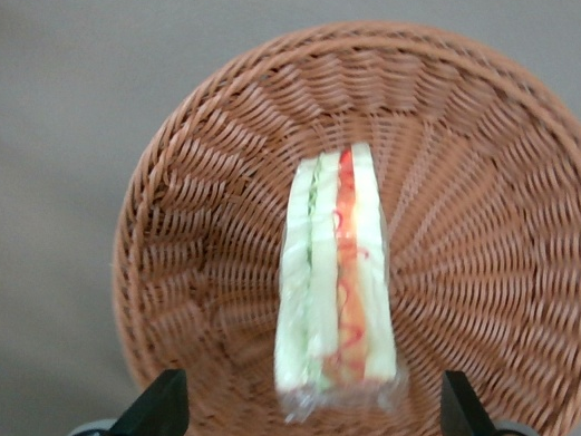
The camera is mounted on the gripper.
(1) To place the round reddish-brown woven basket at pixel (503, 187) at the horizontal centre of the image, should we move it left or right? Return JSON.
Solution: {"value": "left"}
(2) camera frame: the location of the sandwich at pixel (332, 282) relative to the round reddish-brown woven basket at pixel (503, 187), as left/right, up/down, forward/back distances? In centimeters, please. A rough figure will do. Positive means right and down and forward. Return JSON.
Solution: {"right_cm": -11, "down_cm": 5, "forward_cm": -8}
